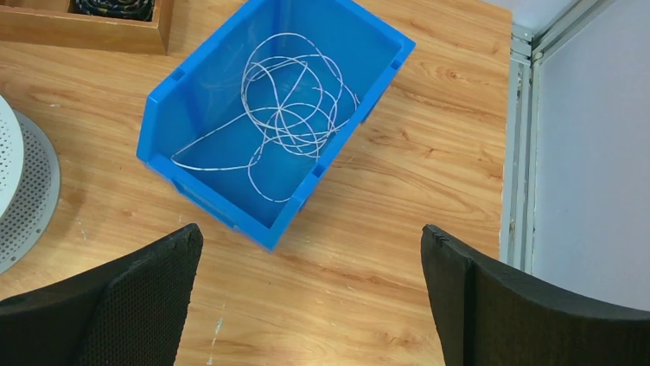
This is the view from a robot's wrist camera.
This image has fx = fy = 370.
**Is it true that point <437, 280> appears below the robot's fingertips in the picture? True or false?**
true

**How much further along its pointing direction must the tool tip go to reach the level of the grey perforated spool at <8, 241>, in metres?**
0.094 metres

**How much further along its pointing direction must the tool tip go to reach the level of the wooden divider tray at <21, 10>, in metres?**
0.286 metres

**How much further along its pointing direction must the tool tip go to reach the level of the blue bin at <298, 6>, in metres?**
0.340 metres

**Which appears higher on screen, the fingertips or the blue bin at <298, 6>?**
the blue bin at <298, 6>

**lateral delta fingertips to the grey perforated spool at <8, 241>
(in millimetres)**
left: 282 millimetres

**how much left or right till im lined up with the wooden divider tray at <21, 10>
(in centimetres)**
left: 29.9 centimetres

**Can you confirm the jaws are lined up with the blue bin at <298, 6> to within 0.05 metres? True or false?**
false

